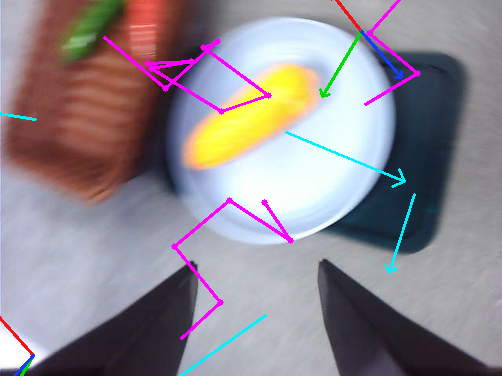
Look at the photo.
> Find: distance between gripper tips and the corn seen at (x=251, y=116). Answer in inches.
7.9 inches.
